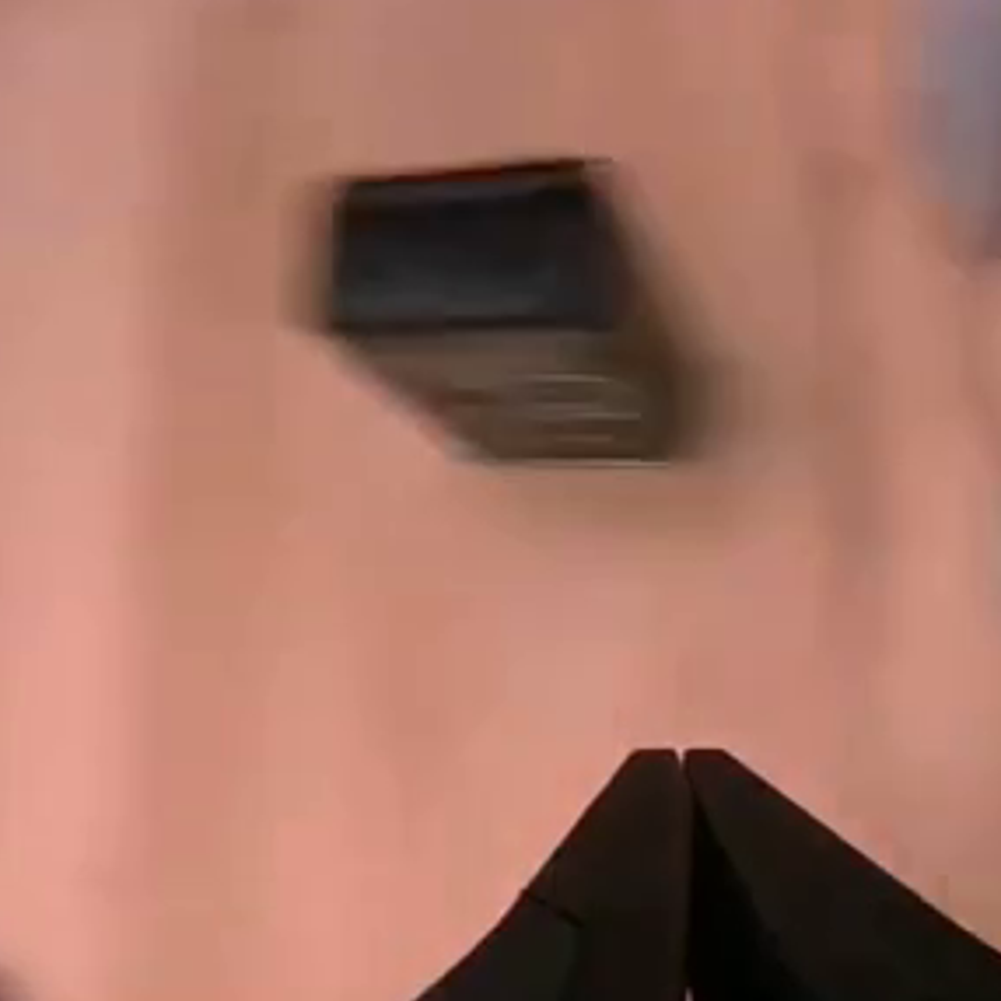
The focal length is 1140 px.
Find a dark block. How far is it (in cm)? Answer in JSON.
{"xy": [491, 306], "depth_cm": 19.9}
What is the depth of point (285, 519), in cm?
30.1
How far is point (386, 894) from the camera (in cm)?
27.4
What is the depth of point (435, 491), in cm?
28.8
